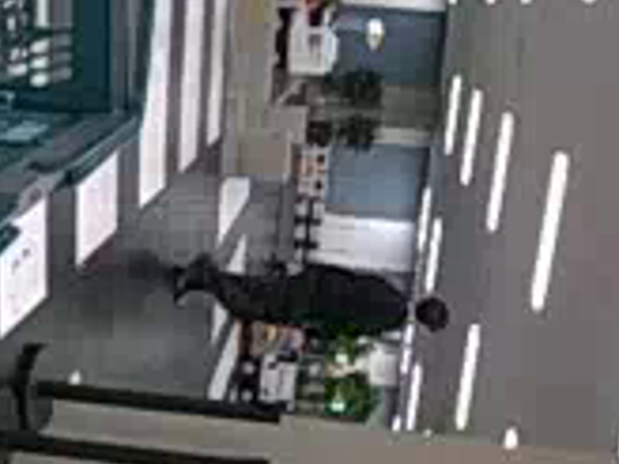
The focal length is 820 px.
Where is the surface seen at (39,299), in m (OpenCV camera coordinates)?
(-0.966, 0.242, 2.859)

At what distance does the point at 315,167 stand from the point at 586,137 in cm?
650.0

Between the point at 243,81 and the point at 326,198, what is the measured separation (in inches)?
215.48

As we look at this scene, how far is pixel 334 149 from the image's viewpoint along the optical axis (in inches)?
476.21

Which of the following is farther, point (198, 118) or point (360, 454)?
point (198, 118)

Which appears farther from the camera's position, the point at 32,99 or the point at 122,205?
the point at 122,205

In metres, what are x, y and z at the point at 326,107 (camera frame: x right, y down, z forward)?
(0.220, -1.808, 11.922)

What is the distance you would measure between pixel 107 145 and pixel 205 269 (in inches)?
222.37

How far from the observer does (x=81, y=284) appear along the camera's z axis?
130.23 inches

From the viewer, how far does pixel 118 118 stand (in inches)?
17.90

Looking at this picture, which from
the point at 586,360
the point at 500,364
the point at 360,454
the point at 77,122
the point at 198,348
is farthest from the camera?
the point at 500,364

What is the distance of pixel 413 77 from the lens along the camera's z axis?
460.94 inches

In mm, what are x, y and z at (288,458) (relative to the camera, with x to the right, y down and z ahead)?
(-79, 806, 2916)

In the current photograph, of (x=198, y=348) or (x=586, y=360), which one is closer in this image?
(x=586, y=360)

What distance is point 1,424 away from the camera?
8.166 ft

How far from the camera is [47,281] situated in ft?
9.504

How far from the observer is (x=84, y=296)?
11.035ft

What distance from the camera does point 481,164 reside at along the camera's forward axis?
9.755 metres

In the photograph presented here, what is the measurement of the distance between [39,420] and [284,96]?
726.5 centimetres

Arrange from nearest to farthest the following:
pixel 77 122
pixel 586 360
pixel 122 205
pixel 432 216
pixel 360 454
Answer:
pixel 77 122 → pixel 360 454 → pixel 122 205 → pixel 586 360 → pixel 432 216

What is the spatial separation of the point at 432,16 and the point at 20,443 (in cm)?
1015.5

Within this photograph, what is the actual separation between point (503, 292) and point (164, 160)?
440.6cm

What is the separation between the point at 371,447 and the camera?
10.085ft
